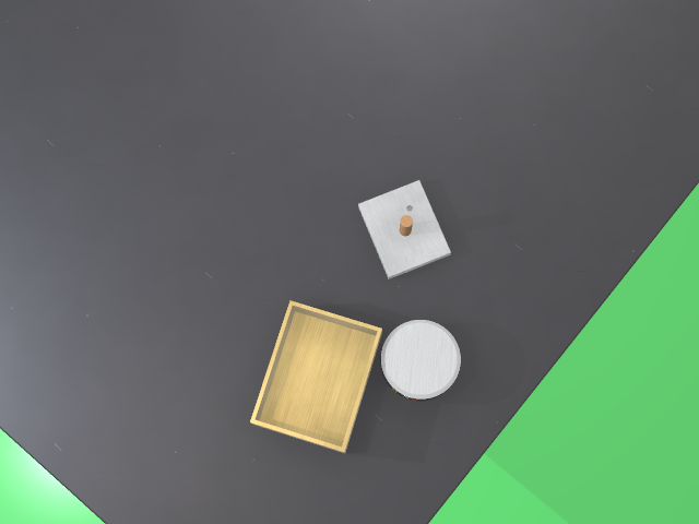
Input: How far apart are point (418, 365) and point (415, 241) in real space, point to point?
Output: 0.142 meters
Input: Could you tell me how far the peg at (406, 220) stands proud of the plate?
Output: 0.040 meters
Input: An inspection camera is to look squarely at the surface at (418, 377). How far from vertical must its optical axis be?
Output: 0 deg
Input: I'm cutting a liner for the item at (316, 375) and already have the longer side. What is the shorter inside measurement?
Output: 0.095 meters
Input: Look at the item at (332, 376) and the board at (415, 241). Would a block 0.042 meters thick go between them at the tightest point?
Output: yes
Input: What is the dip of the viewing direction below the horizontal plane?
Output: 77 deg
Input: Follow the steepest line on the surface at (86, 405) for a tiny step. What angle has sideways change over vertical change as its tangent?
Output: 90 deg
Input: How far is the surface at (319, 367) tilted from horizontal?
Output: 0 deg
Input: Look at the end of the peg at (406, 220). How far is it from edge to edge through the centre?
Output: 0.014 meters
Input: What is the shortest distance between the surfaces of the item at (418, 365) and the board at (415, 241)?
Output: 0.056 meters
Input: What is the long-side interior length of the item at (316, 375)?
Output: 0.127 meters
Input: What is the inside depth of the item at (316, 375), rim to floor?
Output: 0.038 meters
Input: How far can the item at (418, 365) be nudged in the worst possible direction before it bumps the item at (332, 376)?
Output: 0.006 meters
